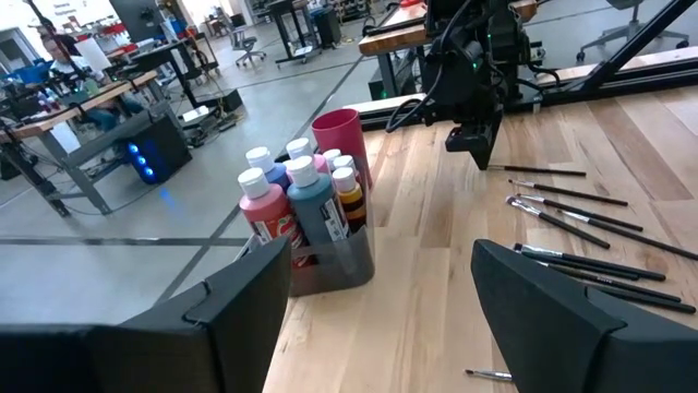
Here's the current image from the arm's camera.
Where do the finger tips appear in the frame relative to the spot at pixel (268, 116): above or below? Below.
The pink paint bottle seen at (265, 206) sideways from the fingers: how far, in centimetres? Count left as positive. 10.1
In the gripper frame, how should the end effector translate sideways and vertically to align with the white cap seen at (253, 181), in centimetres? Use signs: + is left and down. 11.2, 5.1
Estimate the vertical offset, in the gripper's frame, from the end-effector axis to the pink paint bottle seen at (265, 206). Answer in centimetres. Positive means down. 7.8
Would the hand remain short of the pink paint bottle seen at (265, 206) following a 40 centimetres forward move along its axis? No.
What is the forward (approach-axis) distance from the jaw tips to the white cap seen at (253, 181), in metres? 0.251
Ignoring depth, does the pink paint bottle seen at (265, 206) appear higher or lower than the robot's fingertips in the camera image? Higher.
